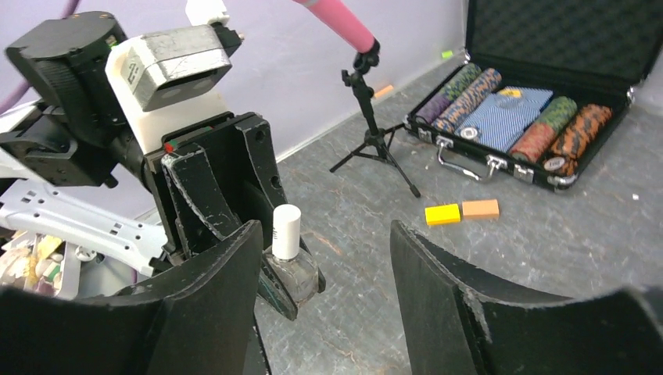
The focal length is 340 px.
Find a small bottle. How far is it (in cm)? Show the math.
Location: (293, 263)
Opposite edges: (269, 262), (304, 251)
Size in pixels = sqrt((304 - 269)^2 + (262 - 251)^2) = 37 px
Physical size ≈ 2.3 cm
Distance from the camera = focal length * physical size / size in pixels = 340 * 2.3 / 37 = 21.1 cm
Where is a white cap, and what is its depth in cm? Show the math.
Location: (286, 212)
Opposite edges: (273, 231), (299, 232)
Size in pixels = sqrt((299 - 273)^2 + (232 - 231)^2) = 26 px
Physical size ≈ 1.5 cm
Distance from the camera = focal length * physical size / size in pixels = 340 * 1.5 / 26 = 19.6 cm
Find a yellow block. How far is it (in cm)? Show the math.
Location: (442, 214)
Opposite edges: (425, 217), (459, 212)
Size in pixels = sqrt((459 - 425)^2 + (217 - 212)^2) = 34 px
Physical size ≈ 5.1 cm
Distance from the camera = focal length * physical size / size in pixels = 340 * 5.1 / 34 = 51.0 cm
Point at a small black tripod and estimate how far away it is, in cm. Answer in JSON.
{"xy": [367, 58], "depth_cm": 49.7}
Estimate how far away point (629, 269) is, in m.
0.403
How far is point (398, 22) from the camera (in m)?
0.756
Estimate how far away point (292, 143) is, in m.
0.842
